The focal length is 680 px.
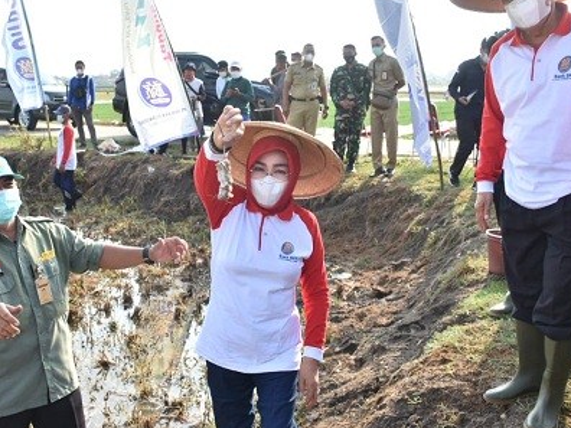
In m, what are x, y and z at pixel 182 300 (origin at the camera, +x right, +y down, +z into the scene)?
(-1.13, 0.95, 7.48)

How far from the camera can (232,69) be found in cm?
1225

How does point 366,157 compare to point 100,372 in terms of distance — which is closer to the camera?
point 100,372

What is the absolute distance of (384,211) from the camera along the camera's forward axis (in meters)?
9.24

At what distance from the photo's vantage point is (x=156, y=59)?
8.51 m

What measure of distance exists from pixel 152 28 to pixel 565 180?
672cm

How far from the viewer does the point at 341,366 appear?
5.26 m

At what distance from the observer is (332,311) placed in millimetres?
6716

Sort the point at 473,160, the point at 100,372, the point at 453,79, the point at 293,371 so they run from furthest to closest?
the point at 473,160 > the point at 453,79 > the point at 100,372 > the point at 293,371

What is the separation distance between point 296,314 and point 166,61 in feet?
20.5

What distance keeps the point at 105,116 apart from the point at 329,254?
19.6m

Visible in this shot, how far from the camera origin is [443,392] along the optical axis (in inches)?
146

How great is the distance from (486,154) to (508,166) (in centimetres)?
23

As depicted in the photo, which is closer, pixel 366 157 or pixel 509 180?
pixel 509 180

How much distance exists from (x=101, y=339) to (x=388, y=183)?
4835mm

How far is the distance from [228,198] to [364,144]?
1195 centimetres

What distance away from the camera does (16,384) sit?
2776 mm

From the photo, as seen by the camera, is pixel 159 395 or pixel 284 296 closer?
pixel 284 296

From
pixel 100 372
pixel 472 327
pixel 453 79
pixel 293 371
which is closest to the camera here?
pixel 293 371

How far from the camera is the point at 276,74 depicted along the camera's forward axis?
1316 centimetres

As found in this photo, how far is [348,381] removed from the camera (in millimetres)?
4908

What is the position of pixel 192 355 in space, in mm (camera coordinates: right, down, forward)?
(-812, 1230, 5964)

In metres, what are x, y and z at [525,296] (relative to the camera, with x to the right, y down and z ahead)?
(1.06, 0.36, 3.14)
